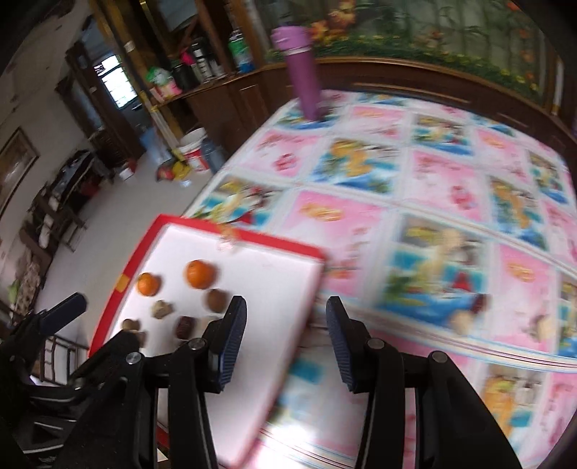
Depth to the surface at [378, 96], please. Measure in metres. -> Roughly 0.427 metres.
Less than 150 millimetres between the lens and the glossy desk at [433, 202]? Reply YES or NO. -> NO
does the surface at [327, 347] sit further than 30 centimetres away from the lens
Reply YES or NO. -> NO
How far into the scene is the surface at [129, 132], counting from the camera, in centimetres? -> 249.7 centimetres from the camera.
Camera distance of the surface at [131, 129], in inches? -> Estimated at 99.1 inches.
